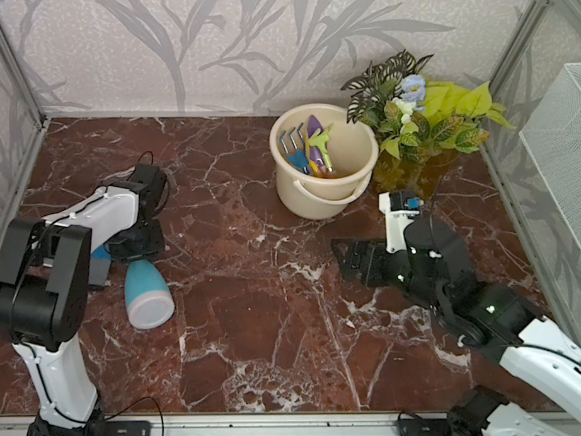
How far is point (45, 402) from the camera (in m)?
0.599
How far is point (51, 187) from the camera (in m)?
1.091
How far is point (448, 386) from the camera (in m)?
0.814
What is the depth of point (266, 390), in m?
0.810
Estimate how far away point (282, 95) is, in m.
1.236
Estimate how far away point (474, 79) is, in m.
1.193
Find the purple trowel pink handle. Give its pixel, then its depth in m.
(314, 125), 1.014 m
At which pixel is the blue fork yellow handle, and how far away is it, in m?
(297, 157), 1.007 m
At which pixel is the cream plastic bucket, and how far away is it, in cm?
(324, 156), 101.2 cm
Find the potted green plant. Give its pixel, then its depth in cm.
(416, 120), 91.6 cm
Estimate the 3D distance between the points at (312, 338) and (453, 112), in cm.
54.1
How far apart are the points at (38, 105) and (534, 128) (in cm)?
114.6
